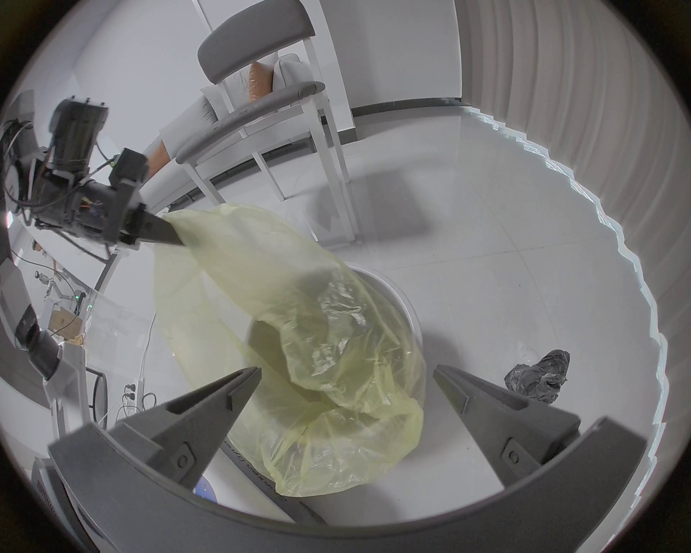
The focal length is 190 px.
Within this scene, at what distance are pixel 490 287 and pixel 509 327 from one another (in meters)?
0.113

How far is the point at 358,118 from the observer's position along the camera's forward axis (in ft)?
4.607

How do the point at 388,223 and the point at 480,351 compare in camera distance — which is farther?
the point at 388,223

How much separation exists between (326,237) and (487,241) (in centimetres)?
52.8

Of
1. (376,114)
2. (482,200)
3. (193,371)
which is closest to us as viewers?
(193,371)

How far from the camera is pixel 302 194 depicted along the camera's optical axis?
847 mm

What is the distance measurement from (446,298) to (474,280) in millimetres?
97

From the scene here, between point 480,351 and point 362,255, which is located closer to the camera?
point 480,351

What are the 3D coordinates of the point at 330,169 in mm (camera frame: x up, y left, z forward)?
(251, 36, 401)

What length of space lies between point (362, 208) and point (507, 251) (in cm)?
51.7

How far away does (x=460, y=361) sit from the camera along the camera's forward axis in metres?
0.351

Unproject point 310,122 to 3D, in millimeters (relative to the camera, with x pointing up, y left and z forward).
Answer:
(311, 71, 308)

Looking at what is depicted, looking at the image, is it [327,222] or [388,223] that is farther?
[327,222]

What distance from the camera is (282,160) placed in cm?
121.3

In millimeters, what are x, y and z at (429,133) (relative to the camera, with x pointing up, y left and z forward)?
(924, -542, 957)

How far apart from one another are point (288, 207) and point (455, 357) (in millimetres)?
848

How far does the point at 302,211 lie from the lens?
0.769 metres

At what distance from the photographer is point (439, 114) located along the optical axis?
1.160m

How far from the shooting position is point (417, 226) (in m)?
0.572

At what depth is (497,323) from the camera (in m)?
0.364

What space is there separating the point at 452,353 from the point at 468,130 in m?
1.430

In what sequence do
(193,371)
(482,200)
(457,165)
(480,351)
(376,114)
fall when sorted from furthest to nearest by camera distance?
(376,114) > (457,165) > (482,200) > (193,371) > (480,351)

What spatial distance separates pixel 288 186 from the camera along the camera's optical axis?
0.935 m
